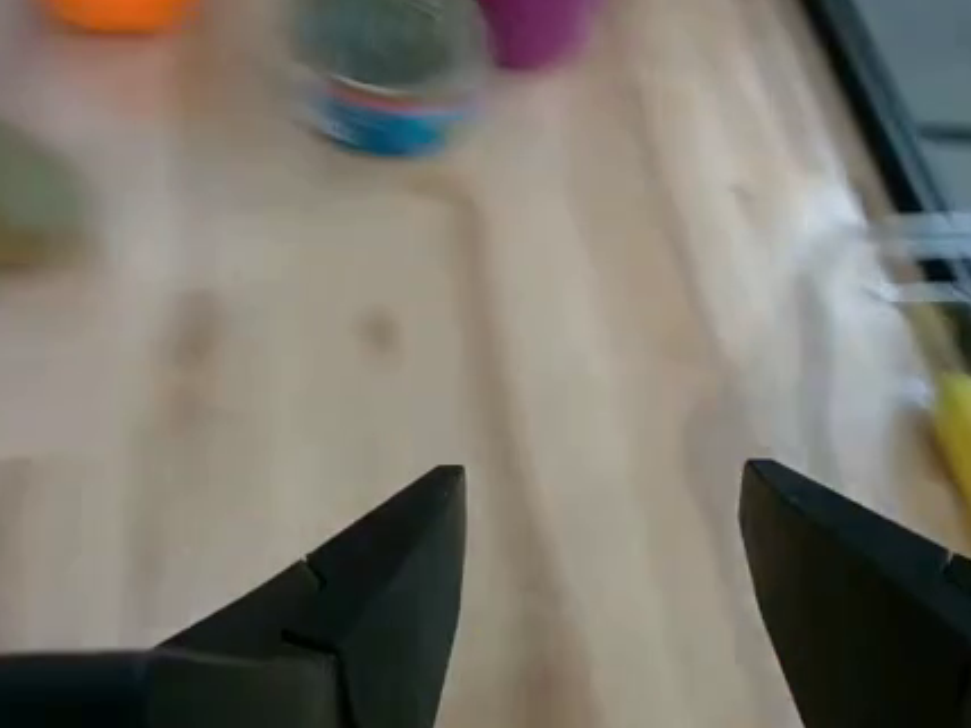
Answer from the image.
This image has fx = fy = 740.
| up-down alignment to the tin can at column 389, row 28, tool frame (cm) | 8.4 up |
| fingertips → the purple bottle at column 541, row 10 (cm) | 30.1 |
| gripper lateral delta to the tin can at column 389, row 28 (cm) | 7.9 left |
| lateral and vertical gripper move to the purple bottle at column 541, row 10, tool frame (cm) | 1.6 left / 9.5 up |
